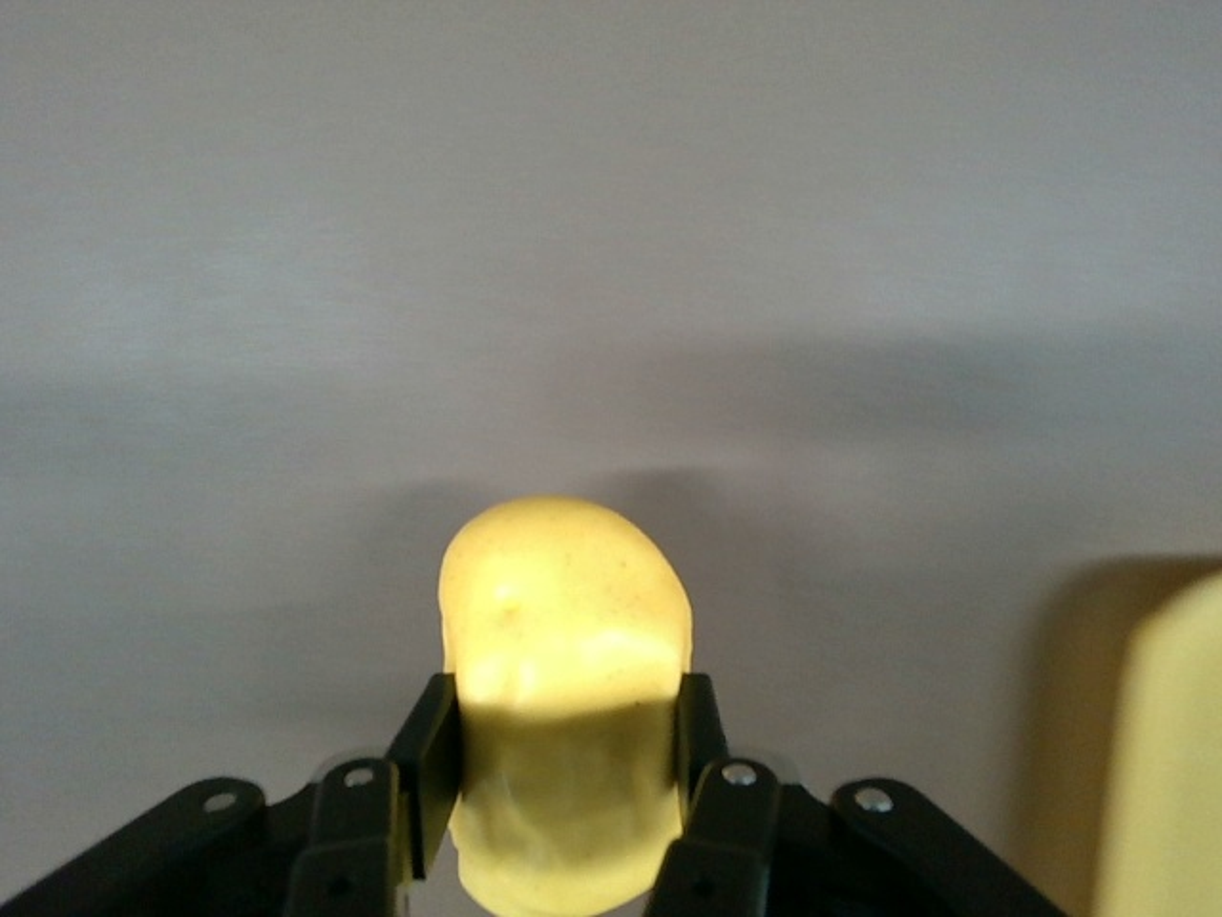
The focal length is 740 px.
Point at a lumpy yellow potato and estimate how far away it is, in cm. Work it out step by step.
Position in the image: (566, 612)
Opposite edges: (461, 706), (673, 706)
Apparent size = 673 - 461 = 212 px
Actual size ≈ 4.3 cm
Depth = focal length * actual size / apparent size = 740 * 4.3 / 212 = 15.0 cm
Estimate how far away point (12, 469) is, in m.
0.227
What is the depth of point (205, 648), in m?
0.236
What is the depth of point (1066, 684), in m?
0.236
